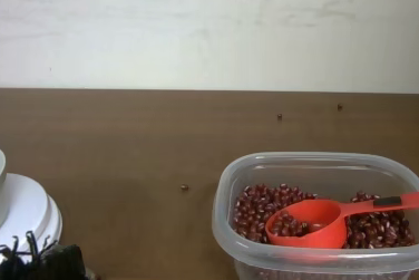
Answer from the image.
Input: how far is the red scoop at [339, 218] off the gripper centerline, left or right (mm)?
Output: Right 53 mm
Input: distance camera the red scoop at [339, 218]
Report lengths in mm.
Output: About 257 mm
